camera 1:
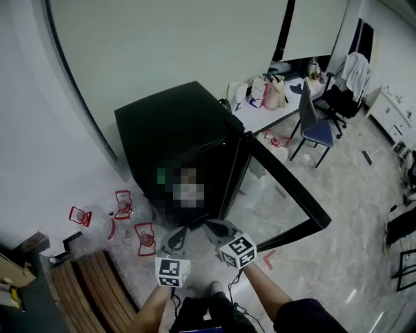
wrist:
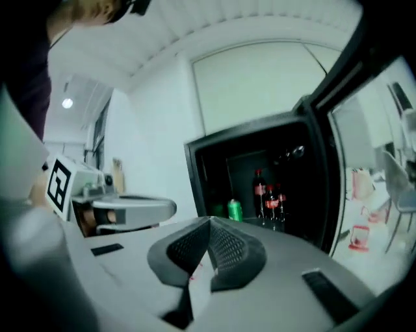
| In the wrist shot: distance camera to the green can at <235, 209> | 41.4 centimeters |
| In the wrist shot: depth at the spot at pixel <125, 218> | 8.7 centimeters |
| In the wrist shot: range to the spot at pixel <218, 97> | 95.3 centimeters |
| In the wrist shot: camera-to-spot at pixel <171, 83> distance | 97.1 centimeters |
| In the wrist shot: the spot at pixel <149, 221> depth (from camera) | 10.1 centimeters |
